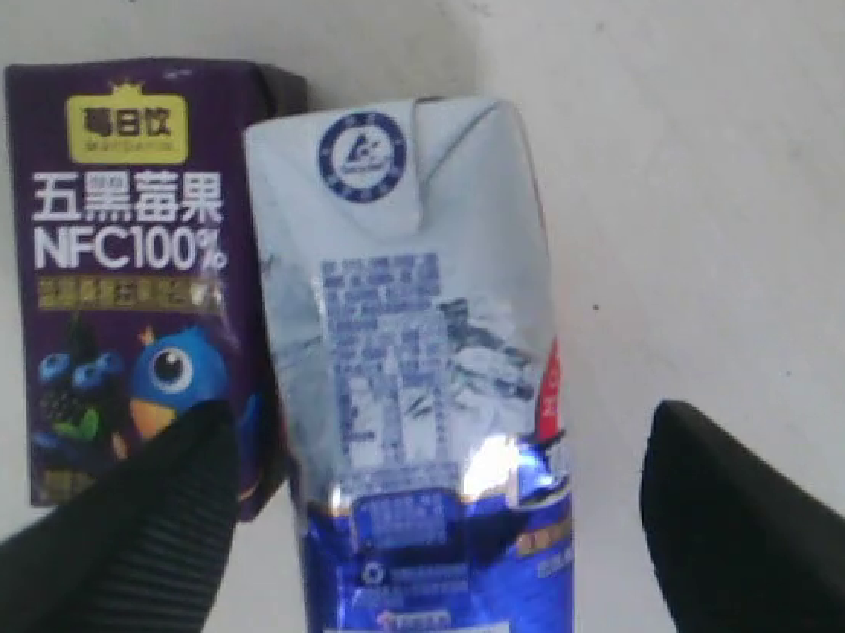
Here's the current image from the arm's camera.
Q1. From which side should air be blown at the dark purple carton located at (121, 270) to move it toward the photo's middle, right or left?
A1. left

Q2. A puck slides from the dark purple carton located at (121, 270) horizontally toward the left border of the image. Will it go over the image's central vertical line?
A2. no

